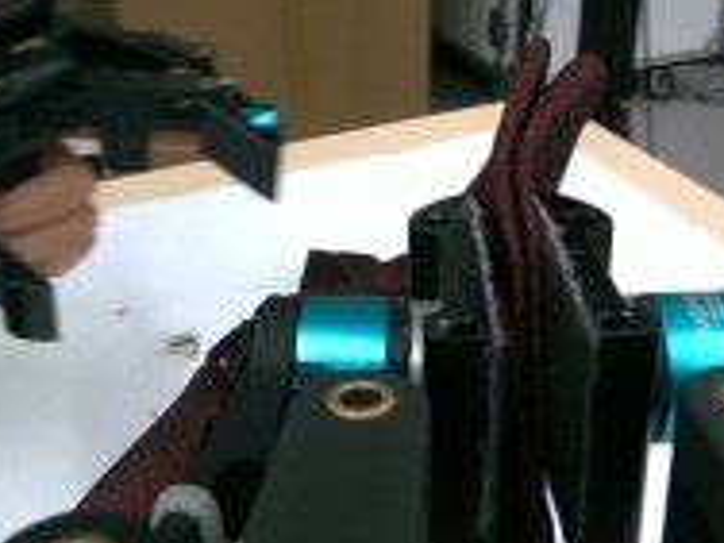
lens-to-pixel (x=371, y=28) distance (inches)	81
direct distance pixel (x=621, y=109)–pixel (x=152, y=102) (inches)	52
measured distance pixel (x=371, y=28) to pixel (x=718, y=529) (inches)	82
